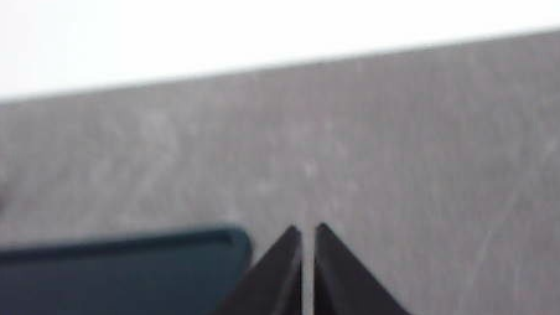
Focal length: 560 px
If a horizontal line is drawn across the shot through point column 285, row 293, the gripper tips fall above it.
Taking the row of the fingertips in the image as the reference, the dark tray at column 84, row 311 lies below it.
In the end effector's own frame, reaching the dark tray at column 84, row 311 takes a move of 15cm left, 19cm down and 20cm forward.
